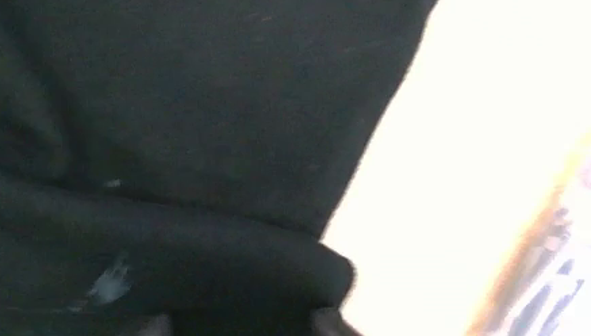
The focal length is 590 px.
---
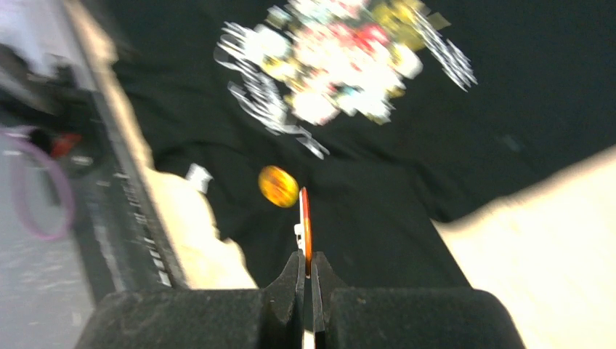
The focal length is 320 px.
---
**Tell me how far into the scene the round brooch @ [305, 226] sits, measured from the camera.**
13.9 centimeters

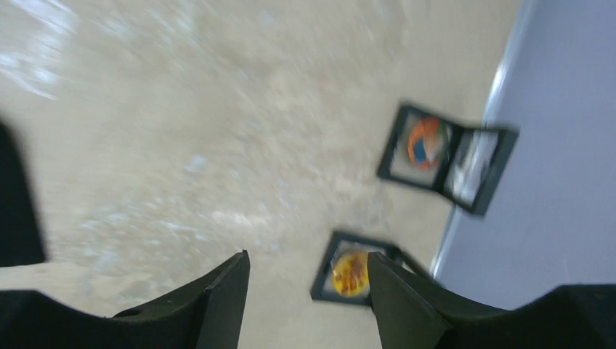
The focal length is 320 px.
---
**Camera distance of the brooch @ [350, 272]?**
29.6 centimeters

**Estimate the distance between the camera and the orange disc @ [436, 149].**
28.4 centimeters

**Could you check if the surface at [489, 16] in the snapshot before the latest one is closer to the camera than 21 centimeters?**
no

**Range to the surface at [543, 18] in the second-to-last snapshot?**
36.2 centimeters

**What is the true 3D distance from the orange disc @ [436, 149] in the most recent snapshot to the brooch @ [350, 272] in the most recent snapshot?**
13.8 centimeters

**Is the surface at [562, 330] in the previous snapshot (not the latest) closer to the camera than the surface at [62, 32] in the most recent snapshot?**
no

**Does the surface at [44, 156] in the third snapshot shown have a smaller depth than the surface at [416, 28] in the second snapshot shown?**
yes

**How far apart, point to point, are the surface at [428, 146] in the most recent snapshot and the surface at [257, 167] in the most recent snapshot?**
15.2 centimeters

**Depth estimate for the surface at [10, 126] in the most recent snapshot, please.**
19.9 centimeters

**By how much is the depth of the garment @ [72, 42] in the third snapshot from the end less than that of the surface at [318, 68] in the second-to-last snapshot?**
27.6 centimeters

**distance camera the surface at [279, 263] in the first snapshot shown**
15.0 centimeters

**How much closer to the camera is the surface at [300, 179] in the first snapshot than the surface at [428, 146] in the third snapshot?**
12.0 centimeters

